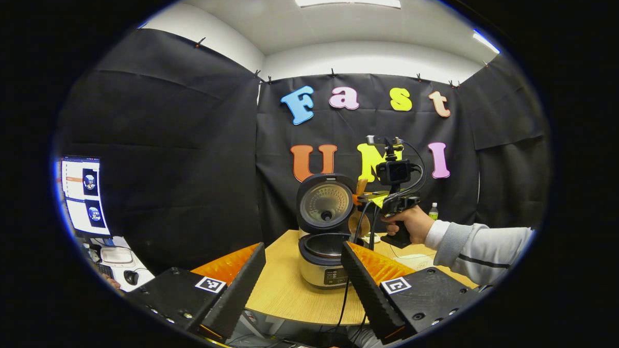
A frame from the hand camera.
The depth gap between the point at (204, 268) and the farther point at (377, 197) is 24.3 centimeters.
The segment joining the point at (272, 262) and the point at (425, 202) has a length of 103.8 centimeters.
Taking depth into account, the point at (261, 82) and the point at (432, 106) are 143.2 centimeters apart.
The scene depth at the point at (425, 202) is 91.5 centimeters.
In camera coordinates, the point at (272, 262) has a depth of 55.2 centimeters.
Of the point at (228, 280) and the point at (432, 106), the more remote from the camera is the point at (432, 106).
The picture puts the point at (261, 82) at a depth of 115.8 centimeters.
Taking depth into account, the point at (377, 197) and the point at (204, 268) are 32.5 centimeters apart.
